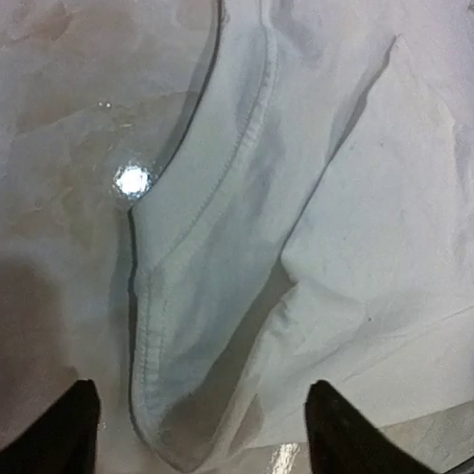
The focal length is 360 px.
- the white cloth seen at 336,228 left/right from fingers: 63 mm to the right.
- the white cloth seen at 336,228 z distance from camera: 159 mm.
